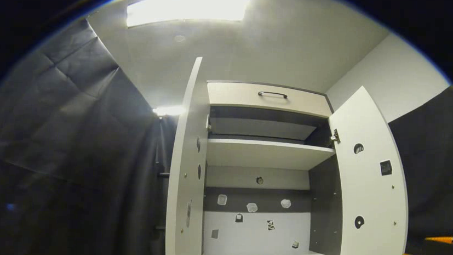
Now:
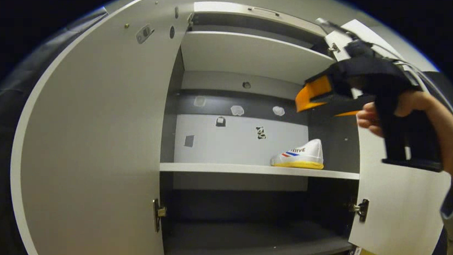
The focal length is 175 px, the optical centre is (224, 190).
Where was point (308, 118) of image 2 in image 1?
[310, 205]
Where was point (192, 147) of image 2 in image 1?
[217, 239]
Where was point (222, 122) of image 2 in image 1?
[240, 218]
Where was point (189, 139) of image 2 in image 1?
[215, 232]
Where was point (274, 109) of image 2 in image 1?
[282, 202]
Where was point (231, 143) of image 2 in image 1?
[247, 234]
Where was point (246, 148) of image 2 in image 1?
[259, 240]
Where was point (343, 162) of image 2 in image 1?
[331, 249]
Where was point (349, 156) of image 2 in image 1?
[335, 246]
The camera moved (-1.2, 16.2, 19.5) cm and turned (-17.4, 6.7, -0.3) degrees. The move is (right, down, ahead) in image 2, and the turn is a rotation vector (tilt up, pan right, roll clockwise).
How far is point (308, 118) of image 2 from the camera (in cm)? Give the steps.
Match in image 1: (310, 205)
Lens distortion: too large to triangulate
Depth by eye ≈ 56.5 cm
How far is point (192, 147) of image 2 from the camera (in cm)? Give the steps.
Match in image 1: (217, 239)
Lens distortion: too large to triangulate
Depth by eye ≈ 53.9 cm
